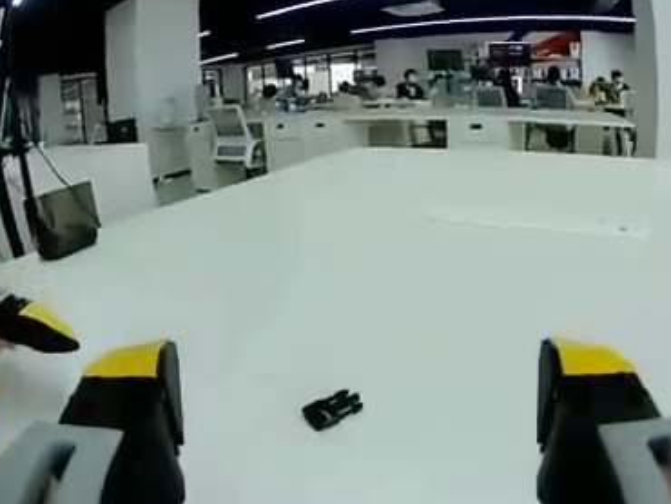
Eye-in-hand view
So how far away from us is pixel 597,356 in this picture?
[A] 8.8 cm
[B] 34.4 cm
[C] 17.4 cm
[A] 8.8 cm
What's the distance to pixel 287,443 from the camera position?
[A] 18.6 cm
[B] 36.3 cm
[A] 18.6 cm
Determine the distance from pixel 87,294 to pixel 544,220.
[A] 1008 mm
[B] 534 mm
[B] 534 mm
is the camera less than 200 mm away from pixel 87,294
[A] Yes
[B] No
[B] No
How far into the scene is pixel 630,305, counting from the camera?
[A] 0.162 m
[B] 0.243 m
[B] 0.243 m
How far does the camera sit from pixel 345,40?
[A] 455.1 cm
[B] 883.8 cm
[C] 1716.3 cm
[A] 455.1 cm
